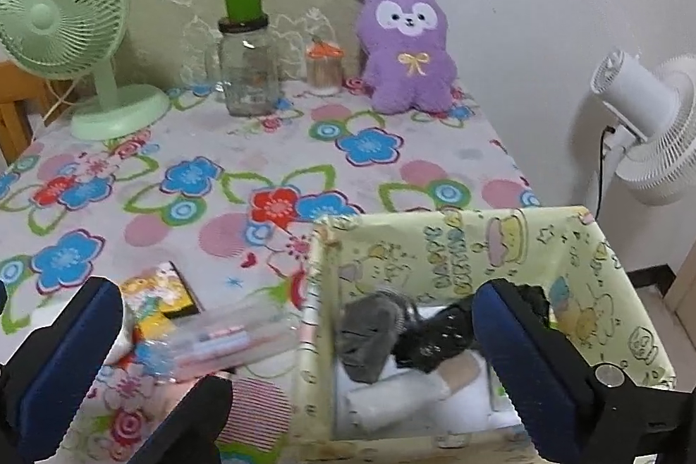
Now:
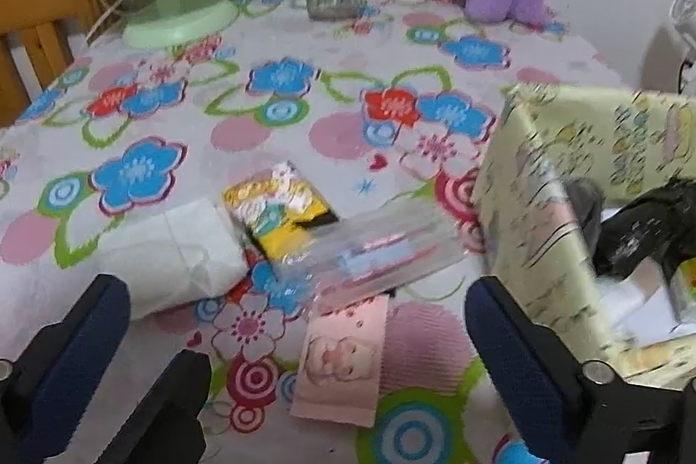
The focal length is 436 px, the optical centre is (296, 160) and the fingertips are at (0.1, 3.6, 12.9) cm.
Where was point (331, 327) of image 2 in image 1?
[179, 392]
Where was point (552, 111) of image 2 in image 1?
[357, 235]
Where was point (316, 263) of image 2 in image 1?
[173, 345]
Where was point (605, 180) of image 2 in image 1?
[426, 285]
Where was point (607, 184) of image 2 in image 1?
[430, 288]
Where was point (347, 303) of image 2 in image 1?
[195, 375]
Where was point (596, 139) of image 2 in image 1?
[408, 254]
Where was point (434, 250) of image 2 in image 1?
[275, 339]
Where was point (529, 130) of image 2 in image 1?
[313, 259]
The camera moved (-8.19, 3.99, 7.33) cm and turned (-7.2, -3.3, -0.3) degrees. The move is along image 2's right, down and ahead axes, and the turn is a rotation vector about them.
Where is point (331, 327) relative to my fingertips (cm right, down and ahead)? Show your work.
Match in image 1: (179, 392)
Lens distortion: too large to triangulate
Depth by eye ≈ 21.1 cm
Right of the camera ≈ 1.8 cm
Down from the camera ≈ 8.6 cm
From the fingertips = (right, down, depth) - fingertips = (1.8, 8.6, 21.1) - (0.1, 3.6, 12.9) = (1.7, 5.0, 8.2) cm
Between the fingers? no
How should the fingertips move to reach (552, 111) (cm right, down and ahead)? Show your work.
Match in image 1: (357, 235)
Lens distortion: too large to triangulate
Depth by eye ≈ 20.3 cm
Right of the camera ≈ 13.7 cm
Down from the camera ≈ -2.6 cm
From the fingertips = (right, down, depth) - fingertips = (13.7, -2.6, 20.3) - (0.1, 3.6, 12.9) = (13.6, -6.2, 7.4) cm
Between the fingers? no
